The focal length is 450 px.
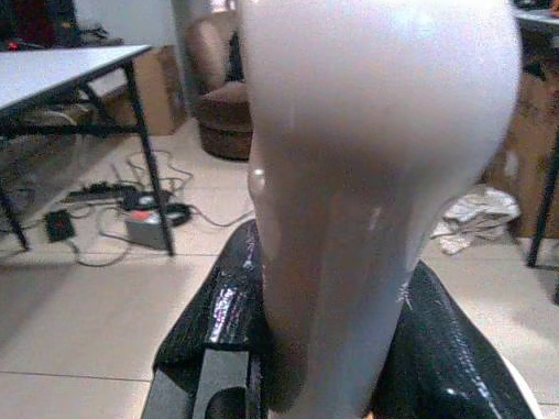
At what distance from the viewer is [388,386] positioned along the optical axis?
70 mm

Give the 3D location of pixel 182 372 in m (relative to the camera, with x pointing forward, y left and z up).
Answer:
(0.062, 0.014, -0.023)

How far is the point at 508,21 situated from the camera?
0.061 m

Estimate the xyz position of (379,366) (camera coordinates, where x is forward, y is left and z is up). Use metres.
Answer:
(0.068, -0.015, -0.024)

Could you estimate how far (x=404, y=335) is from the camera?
0.067m

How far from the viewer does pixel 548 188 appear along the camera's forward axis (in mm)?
1135

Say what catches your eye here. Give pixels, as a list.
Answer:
- broom handle [360,201]

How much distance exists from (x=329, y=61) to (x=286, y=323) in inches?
1.38

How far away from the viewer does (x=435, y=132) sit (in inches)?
2.26

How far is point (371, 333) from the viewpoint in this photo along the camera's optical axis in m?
0.060

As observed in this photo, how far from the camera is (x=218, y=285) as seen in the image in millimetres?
69

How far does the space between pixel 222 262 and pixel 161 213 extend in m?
1.326

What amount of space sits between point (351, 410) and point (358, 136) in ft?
0.149

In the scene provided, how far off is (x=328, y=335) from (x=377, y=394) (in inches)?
0.91

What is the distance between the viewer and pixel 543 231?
3.861 ft
